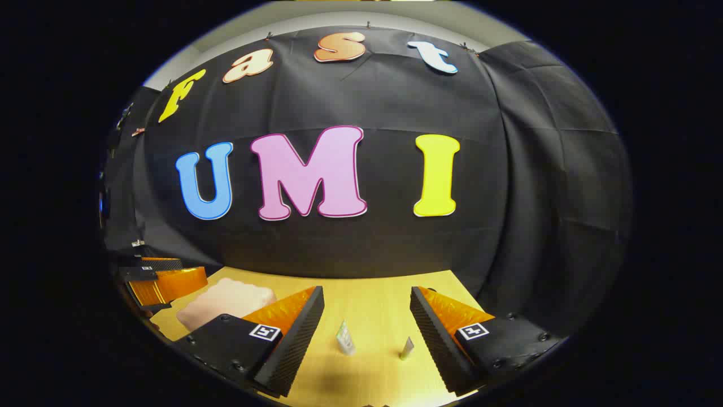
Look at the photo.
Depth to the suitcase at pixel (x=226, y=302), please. 13.7 in
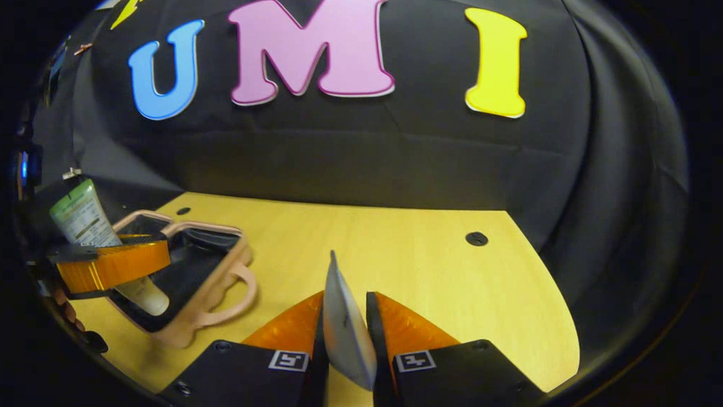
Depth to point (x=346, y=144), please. 19.6 in
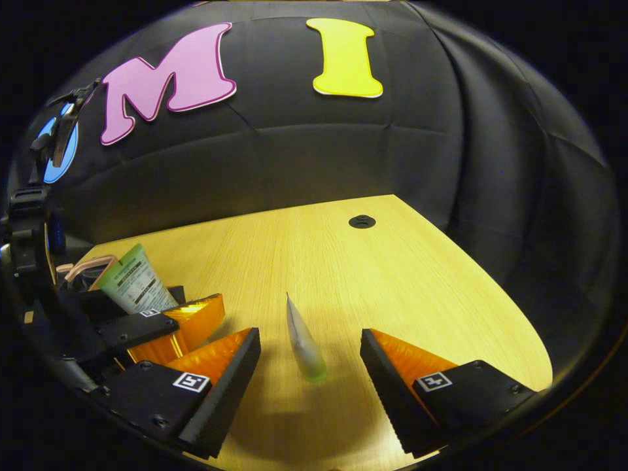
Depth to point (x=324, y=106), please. 14.6 in
